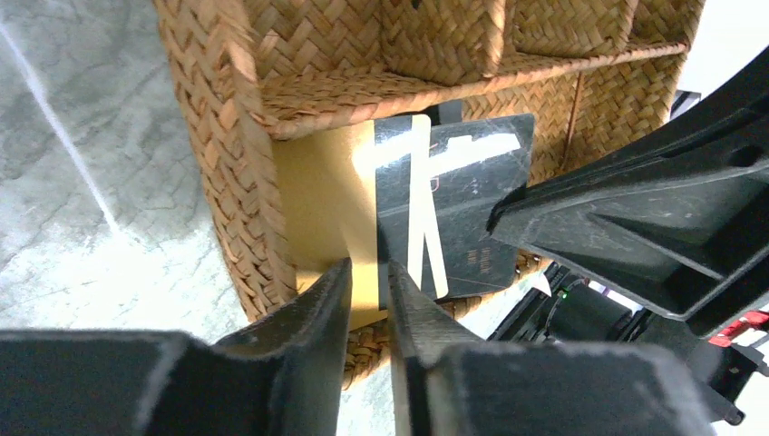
- how far in front of the tool tip is the brown woven divided tray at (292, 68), along the approach
Use centimetres.
- 5.6 cm
- Exercise: find the lateral displacement from the fingertips to the brown woven divided tray. Use centimetres.
- Left: 2.9 cm
